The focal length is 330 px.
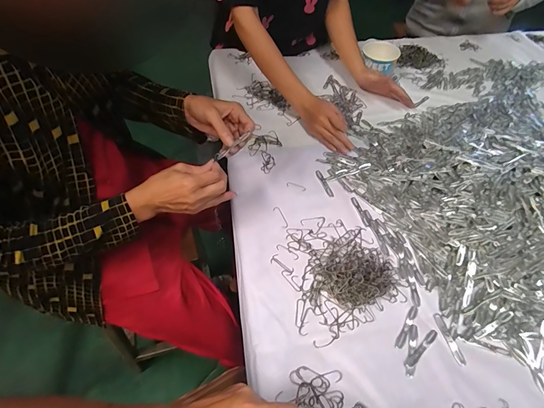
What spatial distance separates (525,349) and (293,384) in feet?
1.051

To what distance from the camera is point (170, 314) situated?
622mm

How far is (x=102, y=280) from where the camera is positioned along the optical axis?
0.573 meters

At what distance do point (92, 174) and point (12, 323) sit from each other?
0.933 meters

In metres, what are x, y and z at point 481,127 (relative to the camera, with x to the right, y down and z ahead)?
(0.457, -0.167, 0.718)

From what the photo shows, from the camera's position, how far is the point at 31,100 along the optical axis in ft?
1.318

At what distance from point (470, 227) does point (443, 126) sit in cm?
27.7

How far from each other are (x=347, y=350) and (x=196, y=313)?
30.7 cm

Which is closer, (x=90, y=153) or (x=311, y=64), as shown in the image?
(x=90, y=153)

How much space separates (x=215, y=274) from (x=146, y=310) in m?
0.721

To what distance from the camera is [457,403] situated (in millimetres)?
411

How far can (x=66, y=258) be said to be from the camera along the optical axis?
18.04 inches

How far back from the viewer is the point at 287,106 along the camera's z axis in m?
0.802

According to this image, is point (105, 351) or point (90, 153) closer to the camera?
point (90, 153)

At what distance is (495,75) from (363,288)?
792 mm

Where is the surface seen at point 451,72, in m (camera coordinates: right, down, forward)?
(0.499, -0.366, 0.912)

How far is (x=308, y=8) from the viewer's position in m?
0.831

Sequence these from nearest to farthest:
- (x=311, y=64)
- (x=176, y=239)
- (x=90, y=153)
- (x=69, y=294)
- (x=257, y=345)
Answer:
(x=257, y=345), (x=90, y=153), (x=69, y=294), (x=176, y=239), (x=311, y=64)

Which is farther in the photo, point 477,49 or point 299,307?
point 477,49

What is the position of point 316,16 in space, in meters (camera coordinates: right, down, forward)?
(0.117, -0.492, 0.862)

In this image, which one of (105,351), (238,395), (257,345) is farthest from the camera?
(105,351)

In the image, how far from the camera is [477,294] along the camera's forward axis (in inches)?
19.39

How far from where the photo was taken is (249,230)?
56.9cm
